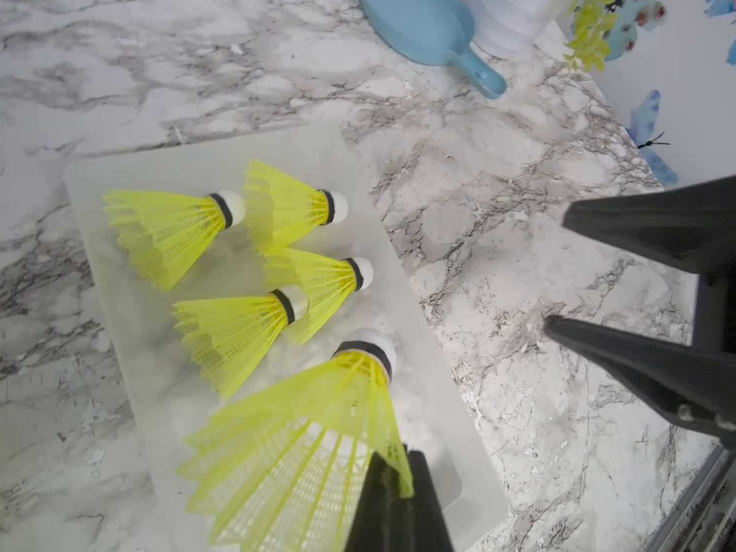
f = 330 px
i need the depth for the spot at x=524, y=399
29.7 cm.
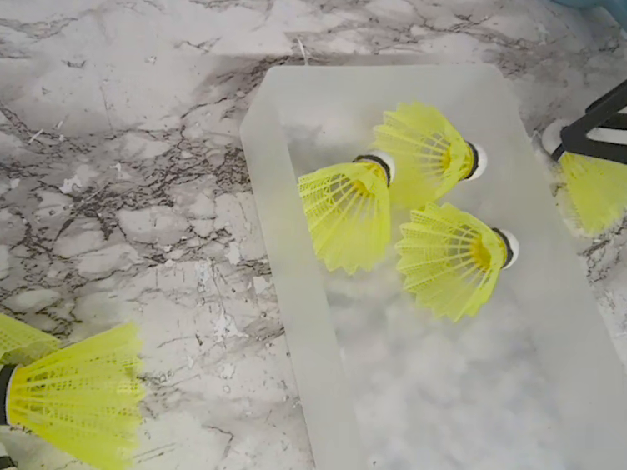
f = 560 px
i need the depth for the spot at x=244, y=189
34.6 cm.
